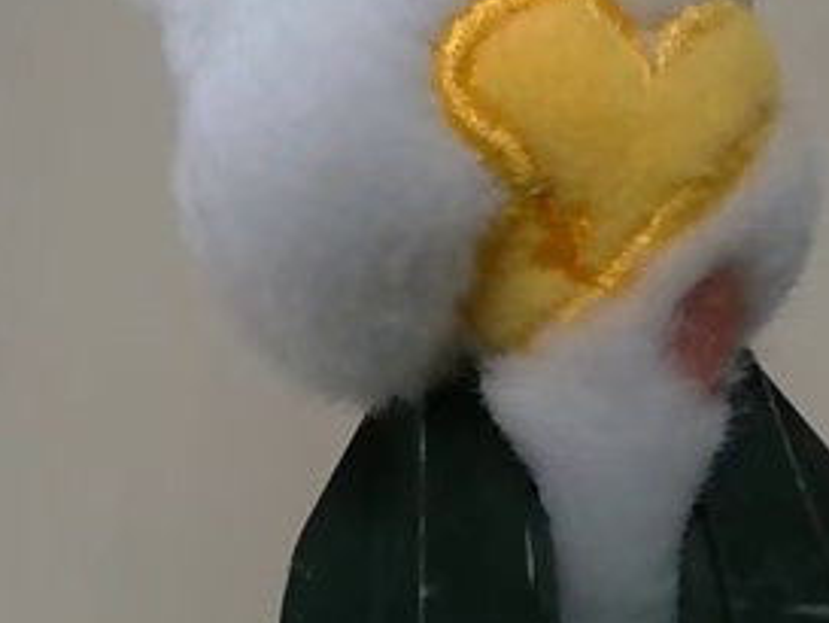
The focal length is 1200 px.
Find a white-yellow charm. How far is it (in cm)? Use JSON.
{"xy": [484, 71], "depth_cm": 6.6}
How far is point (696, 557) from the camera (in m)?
0.066
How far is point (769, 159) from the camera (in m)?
0.070
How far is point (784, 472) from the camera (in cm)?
7.0
